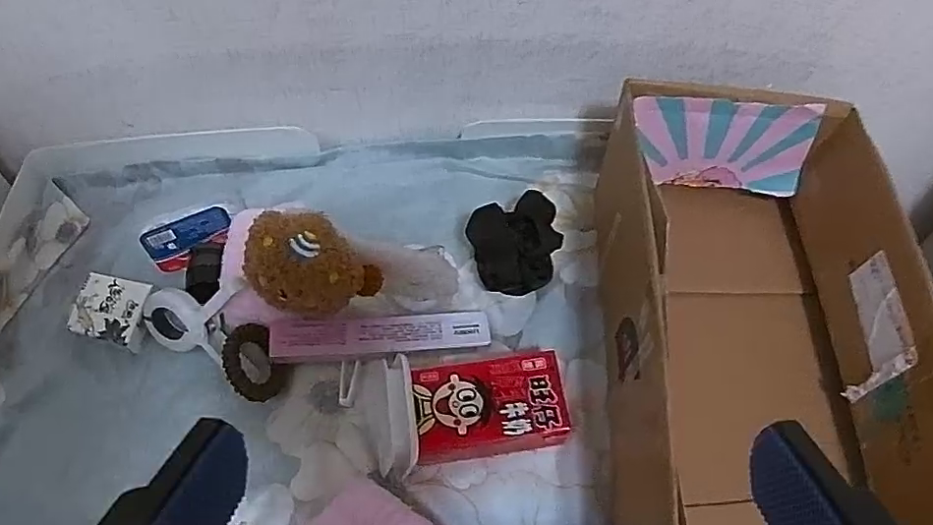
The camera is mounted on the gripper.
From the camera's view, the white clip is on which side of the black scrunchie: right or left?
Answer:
Left.
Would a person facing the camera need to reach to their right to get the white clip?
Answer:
Yes.
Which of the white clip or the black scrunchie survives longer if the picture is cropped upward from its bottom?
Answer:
The black scrunchie.
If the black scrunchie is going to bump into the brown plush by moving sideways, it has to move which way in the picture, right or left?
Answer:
Left.
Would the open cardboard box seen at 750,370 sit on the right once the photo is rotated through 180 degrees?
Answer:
No.
